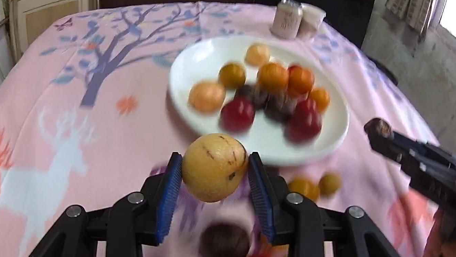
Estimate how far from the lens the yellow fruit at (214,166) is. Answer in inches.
4.1 inches

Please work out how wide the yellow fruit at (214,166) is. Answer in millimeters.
35 millimeters

